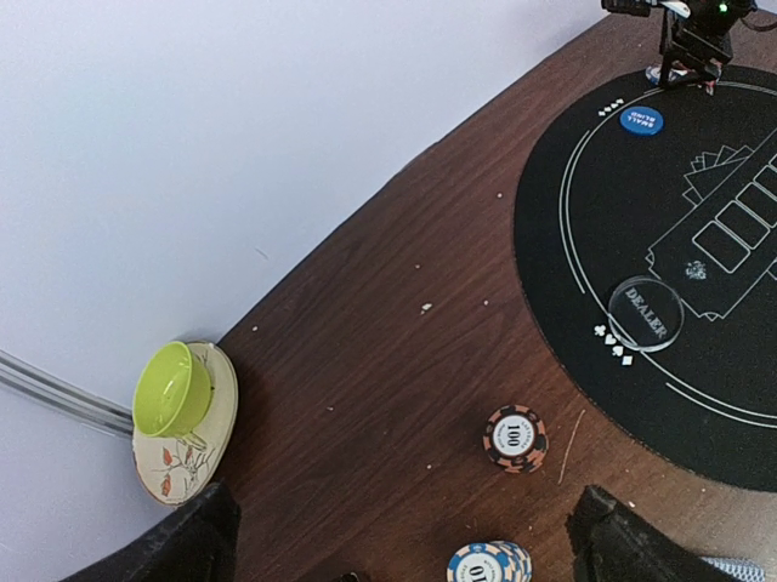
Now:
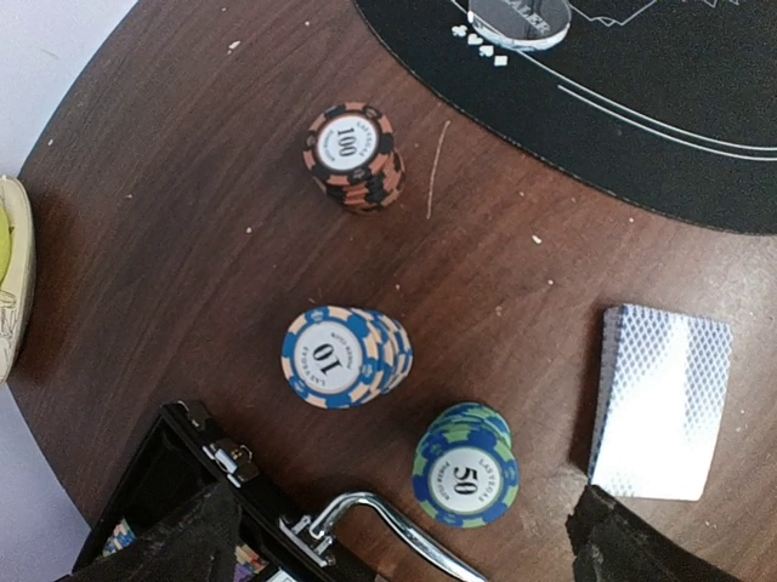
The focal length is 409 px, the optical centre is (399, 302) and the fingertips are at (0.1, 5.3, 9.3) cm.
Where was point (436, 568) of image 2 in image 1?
out of view
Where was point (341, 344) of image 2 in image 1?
[489, 568]
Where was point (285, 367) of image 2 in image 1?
[449, 575]
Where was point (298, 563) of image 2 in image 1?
out of view
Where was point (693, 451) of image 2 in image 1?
out of view
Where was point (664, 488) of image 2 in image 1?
out of view
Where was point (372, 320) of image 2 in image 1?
[511, 555]
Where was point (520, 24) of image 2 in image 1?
[644, 329]
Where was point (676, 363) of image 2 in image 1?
out of view
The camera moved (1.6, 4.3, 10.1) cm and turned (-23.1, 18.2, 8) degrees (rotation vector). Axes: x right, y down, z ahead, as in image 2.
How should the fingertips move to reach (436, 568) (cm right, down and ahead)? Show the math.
Same point in image 1: out of view, so can't triangulate
Depth ≈ 17.8 cm
Right of the camera ≈ 1.9 cm
Down from the camera ≈ 13.5 cm
From the fingertips = (right, down, depth) - fingertips = (1.9, 13.5, 17.8) - (0.1, 5.3, 9.3) = (1.8, 8.2, 8.5) cm
Between the fingers? no
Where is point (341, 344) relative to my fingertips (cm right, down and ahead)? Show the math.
Same point in image 1: (489, 568)
Lens distortion: too large to triangulate
Depth ≈ 15.5 cm
Right of the camera = (x - centre x) * depth / focal length = (341 - 399) * 15.5 / 409 = -2.2 cm
Down from the camera = (y - centre y) * depth / focal length = (344 - 302) * 15.5 / 409 = 1.6 cm
From the fingertips = (right, down, depth) - fingertips = (-2.2, 1.6, 15.5) - (0.1, 5.3, 9.3) = (-2.3, -3.7, 6.2) cm
Between the fingers? no
